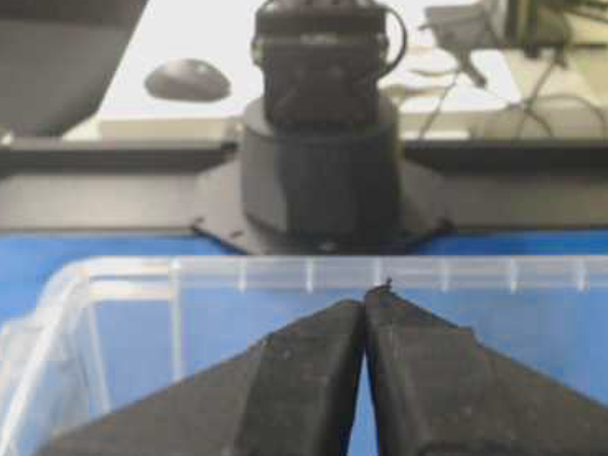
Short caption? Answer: Gripper above a clear plastic container
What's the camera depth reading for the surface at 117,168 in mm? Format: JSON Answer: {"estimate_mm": 854}
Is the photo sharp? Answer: No, it looks soft and blurry, especially in the background.
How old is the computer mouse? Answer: Can't tell from the photo
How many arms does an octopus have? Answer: An octopus has eight arms.
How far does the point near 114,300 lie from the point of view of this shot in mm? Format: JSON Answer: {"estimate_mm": 482}
